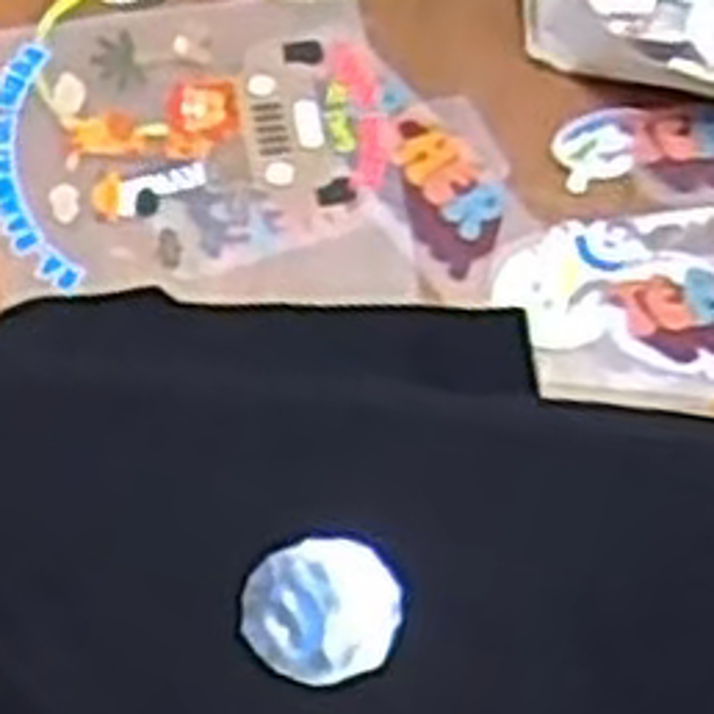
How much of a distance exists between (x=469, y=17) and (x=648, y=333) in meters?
0.20

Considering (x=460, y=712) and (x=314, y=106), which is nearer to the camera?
(x=460, y=712)

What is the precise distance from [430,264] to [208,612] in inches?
10.15

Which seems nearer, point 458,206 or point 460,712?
point 460,712

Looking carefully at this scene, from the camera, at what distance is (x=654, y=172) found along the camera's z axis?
2.919 feet

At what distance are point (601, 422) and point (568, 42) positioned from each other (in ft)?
0.82

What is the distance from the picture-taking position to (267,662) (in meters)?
0.65

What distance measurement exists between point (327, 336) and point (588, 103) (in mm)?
197

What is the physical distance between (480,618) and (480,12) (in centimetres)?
38.0

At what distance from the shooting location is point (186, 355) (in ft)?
2.42

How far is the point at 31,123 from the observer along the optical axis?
0.89m

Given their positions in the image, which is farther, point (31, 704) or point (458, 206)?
point (458, 206)

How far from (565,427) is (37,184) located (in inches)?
11.61

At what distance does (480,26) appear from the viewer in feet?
3.05

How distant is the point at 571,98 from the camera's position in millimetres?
905

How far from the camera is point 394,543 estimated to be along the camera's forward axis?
669 millimetres

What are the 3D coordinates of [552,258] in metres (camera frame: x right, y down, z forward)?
(0.090, -0.045, 0.862)

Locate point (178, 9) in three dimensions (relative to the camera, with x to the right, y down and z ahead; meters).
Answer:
(-0.088, -0.170, 0.919)

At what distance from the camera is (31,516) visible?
66.3 cm

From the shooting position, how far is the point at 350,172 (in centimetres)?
87.8

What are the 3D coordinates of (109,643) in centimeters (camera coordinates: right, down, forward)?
(-8.8, 10.1, 64.6)
